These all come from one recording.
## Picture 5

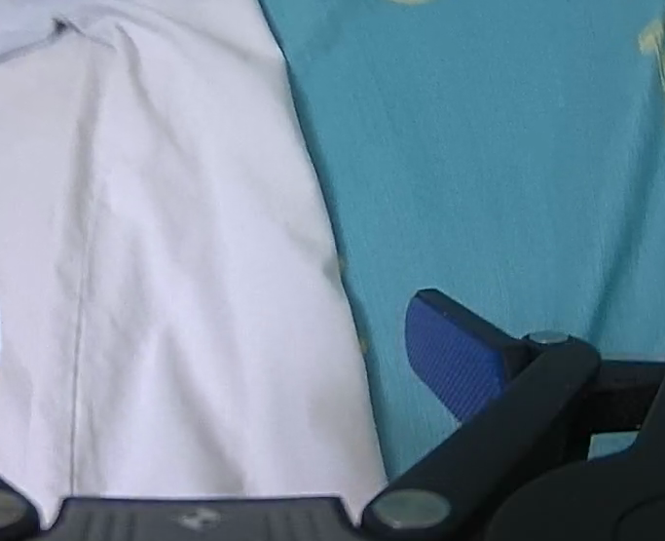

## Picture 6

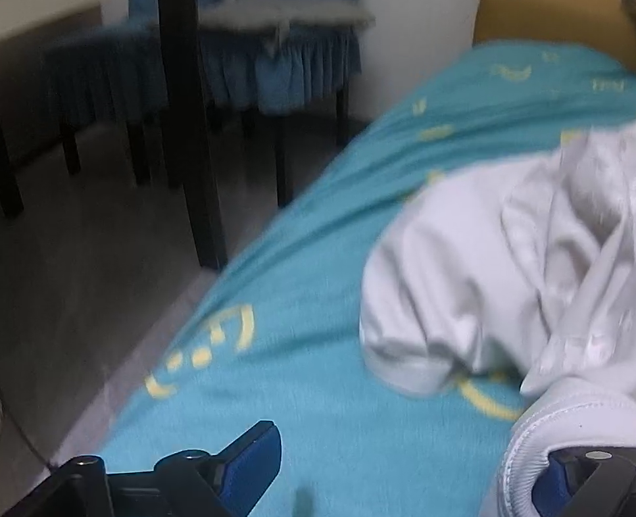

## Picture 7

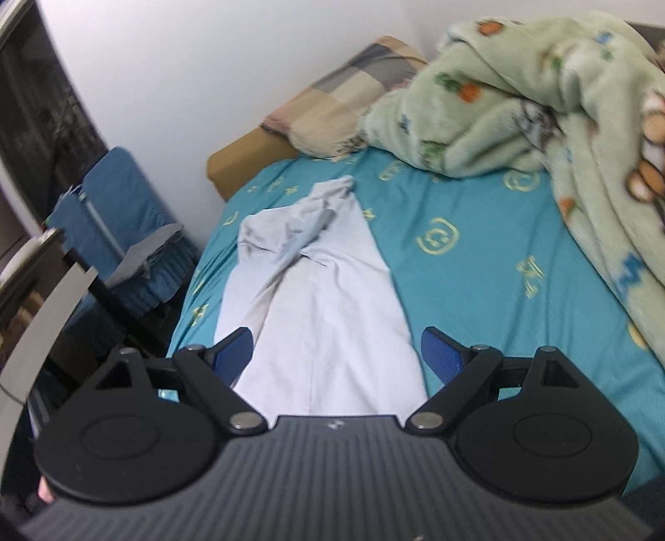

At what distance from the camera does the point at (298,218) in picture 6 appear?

about 40.6 cm

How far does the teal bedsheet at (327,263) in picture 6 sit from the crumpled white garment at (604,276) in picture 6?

about 19.0 cm

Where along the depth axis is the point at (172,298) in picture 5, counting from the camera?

about 30.1 cm

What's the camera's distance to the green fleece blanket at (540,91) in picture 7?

about 35.7 cm

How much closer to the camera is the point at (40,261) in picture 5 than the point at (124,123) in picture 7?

76.6 cm

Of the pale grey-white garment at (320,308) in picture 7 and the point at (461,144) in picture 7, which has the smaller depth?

the pale grey-white garment at (320,308) in picture 7

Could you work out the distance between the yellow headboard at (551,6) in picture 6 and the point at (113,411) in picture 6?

about 114.8 cm

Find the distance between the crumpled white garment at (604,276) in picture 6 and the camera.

about 19.0 cm

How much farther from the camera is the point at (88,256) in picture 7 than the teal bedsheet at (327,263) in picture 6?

96.0 cm

